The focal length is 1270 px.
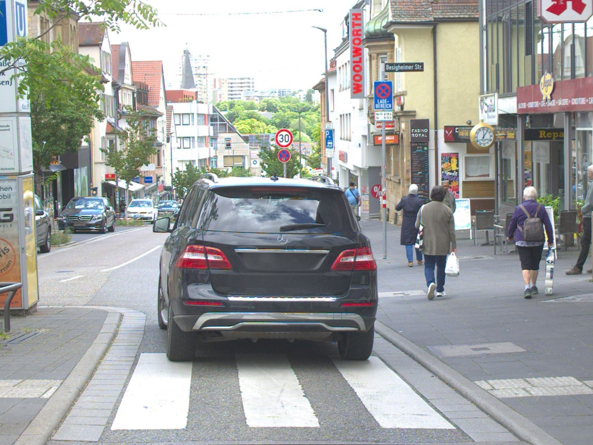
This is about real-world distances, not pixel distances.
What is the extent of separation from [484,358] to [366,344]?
1405 millimetres

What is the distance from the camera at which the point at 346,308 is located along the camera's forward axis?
10.9 meters

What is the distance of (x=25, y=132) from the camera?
15907 millimetres

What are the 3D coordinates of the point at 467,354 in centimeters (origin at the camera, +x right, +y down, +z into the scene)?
(169, 129, 1255)

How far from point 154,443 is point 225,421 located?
0.88 metres

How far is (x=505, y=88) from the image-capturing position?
149ft

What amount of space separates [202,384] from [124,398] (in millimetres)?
874

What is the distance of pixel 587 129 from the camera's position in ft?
93.6

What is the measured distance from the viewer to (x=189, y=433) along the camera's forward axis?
27.7 ft

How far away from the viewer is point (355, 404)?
967 centimetres

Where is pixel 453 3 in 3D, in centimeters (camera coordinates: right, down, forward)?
(564, -782, 4573)

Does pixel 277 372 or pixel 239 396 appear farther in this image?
pixel 277 372

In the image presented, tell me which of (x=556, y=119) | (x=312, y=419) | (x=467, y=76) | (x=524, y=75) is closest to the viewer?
(x=312, y=419)

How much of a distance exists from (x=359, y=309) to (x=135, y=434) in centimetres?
295

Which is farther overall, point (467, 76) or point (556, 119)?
point (467, 76)

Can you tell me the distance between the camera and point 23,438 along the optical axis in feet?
26.4

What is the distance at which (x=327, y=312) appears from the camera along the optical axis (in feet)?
35.9

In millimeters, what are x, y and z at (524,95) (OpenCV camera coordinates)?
(6896, -3804, 38328)

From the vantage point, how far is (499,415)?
9058 mm

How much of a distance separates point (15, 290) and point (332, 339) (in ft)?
12.8

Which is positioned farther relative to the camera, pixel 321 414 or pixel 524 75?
pixel 524 75

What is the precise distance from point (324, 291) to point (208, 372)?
4.43 feet

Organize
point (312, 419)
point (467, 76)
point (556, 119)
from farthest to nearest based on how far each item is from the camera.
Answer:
point (467, 76), point (556, 119), point (312, 419)
